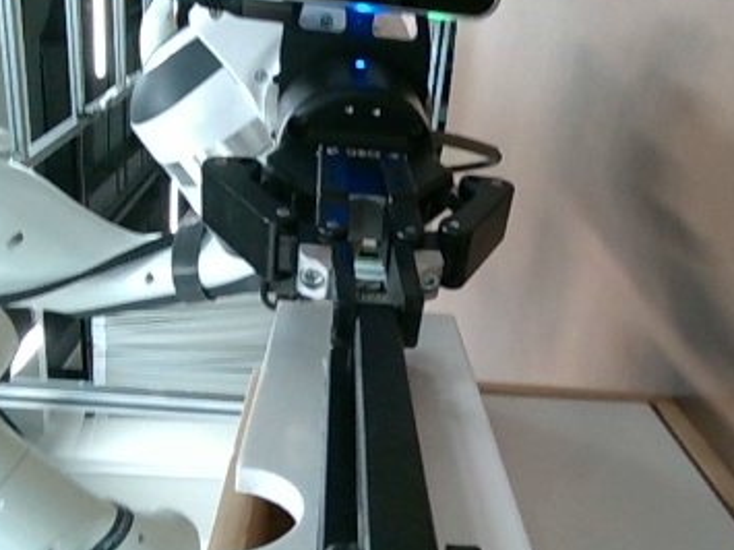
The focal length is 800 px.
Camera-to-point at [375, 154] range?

about 31.4 cm

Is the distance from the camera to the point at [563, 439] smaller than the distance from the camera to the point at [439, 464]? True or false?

false

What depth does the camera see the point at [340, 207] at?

about 27.3 cm

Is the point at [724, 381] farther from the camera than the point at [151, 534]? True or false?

false

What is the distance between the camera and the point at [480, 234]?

about 29.6 cm

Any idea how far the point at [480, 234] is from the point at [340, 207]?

about 5.6 cm

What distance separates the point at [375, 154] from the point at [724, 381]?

about 18.0 cm

